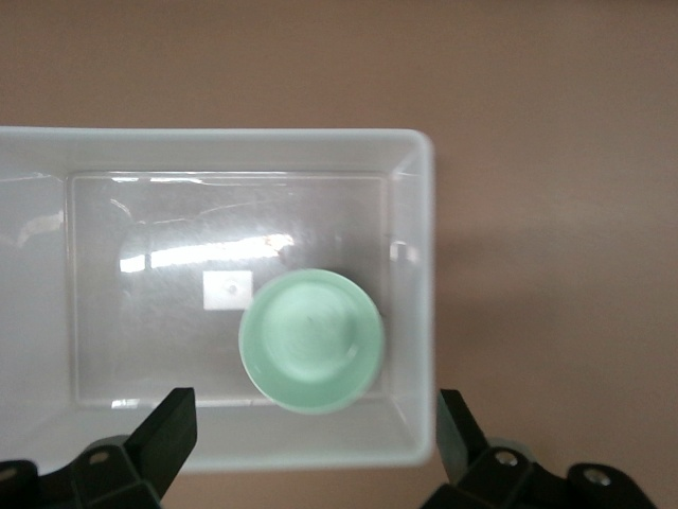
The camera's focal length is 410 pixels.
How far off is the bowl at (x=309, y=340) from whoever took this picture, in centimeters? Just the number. 39.0
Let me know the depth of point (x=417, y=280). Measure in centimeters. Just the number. 31.1
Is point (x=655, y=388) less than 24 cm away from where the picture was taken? no
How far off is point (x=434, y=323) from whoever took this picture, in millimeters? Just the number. 398
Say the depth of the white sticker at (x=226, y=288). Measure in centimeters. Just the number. 38.5
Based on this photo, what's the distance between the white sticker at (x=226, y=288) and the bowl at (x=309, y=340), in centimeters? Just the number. 9.3
